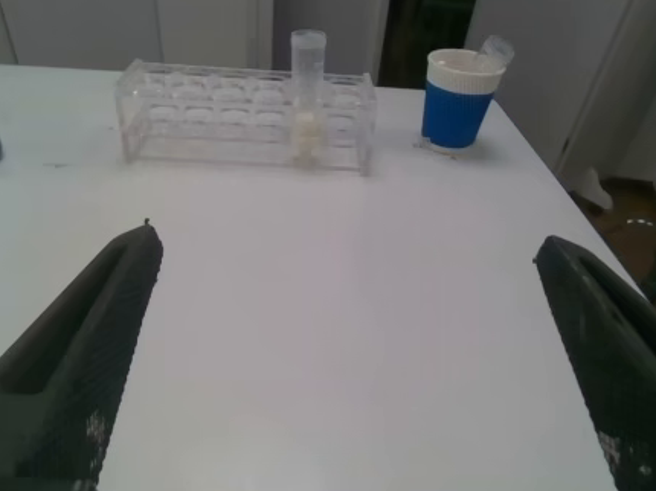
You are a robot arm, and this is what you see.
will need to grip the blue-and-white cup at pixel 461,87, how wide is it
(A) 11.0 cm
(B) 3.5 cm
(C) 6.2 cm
C
